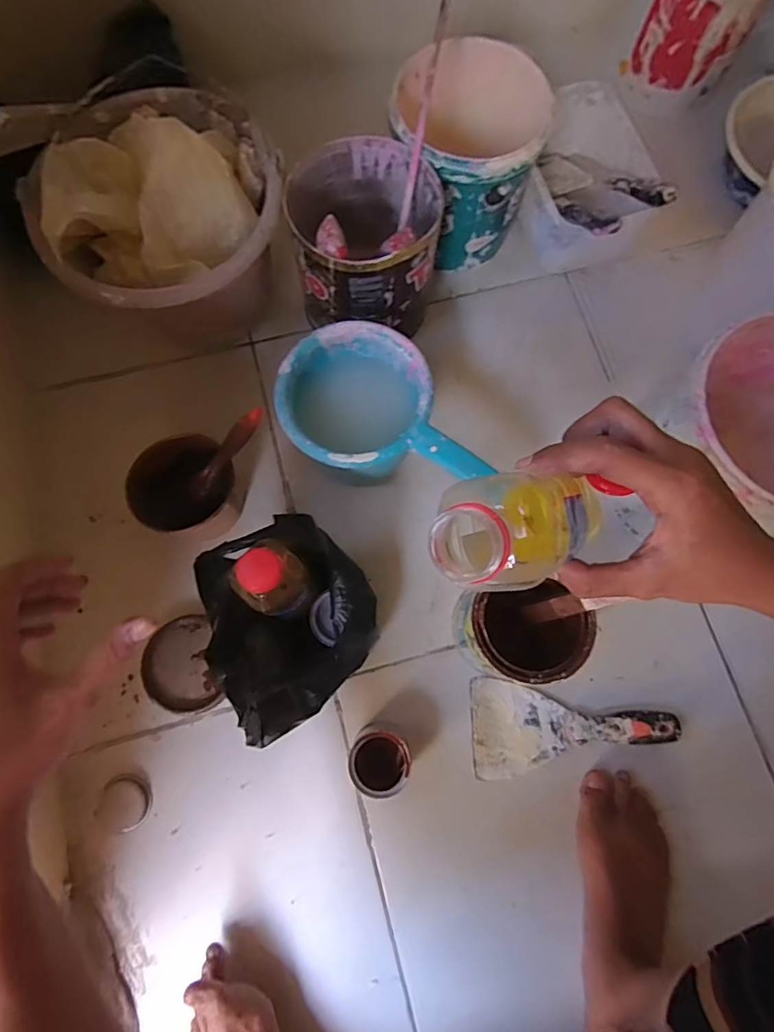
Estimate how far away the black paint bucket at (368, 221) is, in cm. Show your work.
Edges: (363, 135), (363, 321)
Physical size parallel to the image plane ≈ 19.9 cm
Apparent size = 321 - 135 = 186 px
Focal length ≈ 530 px
Depth = focal length * physical size / apparent size = 530 * 19.9 / 186 = 56.7 cm
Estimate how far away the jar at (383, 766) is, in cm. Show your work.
Edges: (379, 726), (379, 799)
Physical size parallel to the image plane ≈ 6.9 cm
Apparent size = 799 - 726 = 73 px
Depth = focal length * physical size / apparent size = 530 * 6.9 / 73 = 50.1 cm
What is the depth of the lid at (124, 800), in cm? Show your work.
Edges: (124, 773), (124, 834)
Physical size parallel to the image plane ≈ 5.9 cm
Apparent size = 834 - 773 = 61 px
Depth = focal length * physical size / apparent size = 530 * 5.9 / 61 = 51.3 cm
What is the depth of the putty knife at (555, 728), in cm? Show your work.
Edges: (470, 728), (682, 728)
Physical size parallel to the image plane ≈ 20.9 cm
Apparent size = 682 - 470 = 212 px
Depth = focal length * physical size / apparent size = 530 * 20.9 / 212 = 52.2 cm
